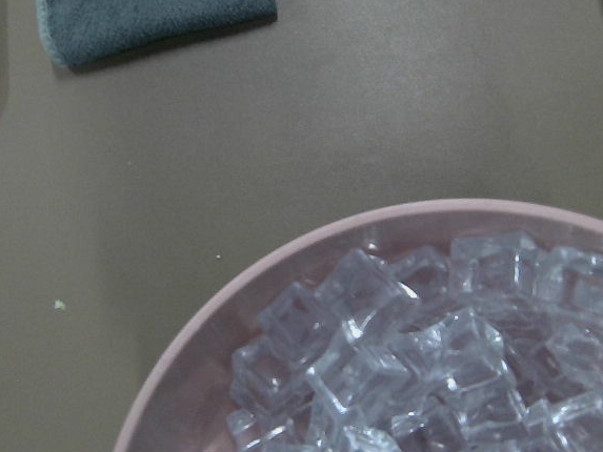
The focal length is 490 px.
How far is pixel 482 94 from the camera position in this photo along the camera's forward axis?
9.35 inches

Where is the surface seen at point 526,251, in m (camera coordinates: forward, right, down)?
(0.144, 0.067, 0.008)

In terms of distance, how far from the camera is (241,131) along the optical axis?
0.25 meters

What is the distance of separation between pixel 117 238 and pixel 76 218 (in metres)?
0.03

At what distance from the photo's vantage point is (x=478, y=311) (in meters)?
0.15

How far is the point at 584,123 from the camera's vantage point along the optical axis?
0.755 ft

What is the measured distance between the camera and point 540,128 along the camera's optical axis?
0.23 m

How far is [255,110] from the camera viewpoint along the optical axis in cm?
24.9

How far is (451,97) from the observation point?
239mm

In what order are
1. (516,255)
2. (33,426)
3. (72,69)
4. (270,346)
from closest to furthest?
(516,255)
(270,346)
(33,426)
(72,69)

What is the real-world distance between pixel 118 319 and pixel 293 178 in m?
0.11

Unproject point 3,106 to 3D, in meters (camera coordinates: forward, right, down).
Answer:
(0.265, -0.163, -0.065)

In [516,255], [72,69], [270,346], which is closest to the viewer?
[516,255]

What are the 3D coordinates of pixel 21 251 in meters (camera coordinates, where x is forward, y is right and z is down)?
(0.252, -0.145, 0.013)

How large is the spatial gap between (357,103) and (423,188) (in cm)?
5.4

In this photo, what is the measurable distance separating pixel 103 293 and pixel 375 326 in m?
0.15

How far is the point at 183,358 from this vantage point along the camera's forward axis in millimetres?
139

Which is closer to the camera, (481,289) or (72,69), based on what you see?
(481,289)

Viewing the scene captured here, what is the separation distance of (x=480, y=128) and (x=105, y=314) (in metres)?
0.20

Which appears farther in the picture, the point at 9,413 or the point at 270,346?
the point at 9,413

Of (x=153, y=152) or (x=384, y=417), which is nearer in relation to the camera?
(x=384, y=417)

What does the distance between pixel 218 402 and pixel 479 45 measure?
204 mm

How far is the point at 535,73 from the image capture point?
23.6cm
